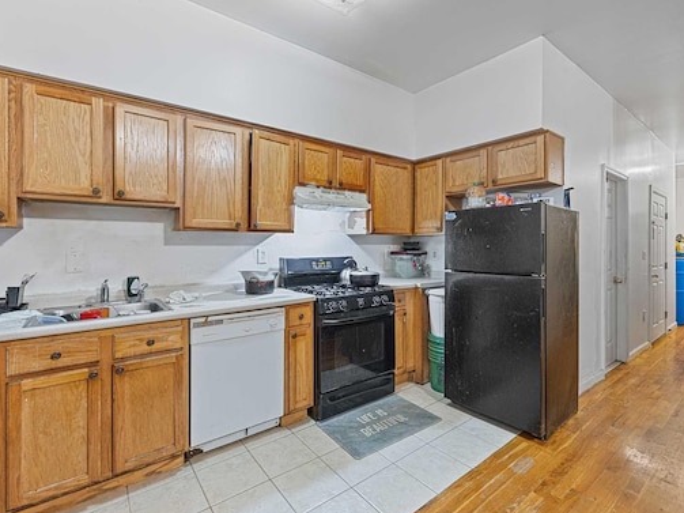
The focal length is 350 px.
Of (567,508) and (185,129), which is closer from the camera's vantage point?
(567,508)

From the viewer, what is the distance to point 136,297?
239 centimetres

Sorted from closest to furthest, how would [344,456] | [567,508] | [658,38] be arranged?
[567,508], [344,456], [658,38]

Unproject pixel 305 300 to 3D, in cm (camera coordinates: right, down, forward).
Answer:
(-27, 32, 262)

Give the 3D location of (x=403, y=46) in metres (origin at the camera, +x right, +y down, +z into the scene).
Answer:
(0.50, -1.73, 2.86)

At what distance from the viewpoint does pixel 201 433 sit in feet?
7.25

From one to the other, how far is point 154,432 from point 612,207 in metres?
4.88

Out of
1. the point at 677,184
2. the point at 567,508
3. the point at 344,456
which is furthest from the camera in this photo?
the point at 677,184

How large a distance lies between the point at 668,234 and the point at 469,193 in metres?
4.27

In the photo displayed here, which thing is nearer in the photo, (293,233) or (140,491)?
(140,491)

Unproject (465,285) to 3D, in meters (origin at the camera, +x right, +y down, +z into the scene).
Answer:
(0.98, 0.22, 2.81)

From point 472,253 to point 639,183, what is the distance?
3179mm

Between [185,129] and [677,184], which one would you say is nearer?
[185,129]

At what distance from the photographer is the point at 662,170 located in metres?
5.08

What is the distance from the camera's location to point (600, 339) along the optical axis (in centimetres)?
344

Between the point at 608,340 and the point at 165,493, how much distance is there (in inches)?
172

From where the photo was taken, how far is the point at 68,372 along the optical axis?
5.83ft

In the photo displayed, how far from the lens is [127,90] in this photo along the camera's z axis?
2150mm

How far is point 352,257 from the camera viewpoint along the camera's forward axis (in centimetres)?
364

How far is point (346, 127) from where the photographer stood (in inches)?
126

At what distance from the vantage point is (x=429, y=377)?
3443 mm

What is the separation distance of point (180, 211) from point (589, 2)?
10.1 ft

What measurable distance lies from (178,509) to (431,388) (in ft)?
7.29
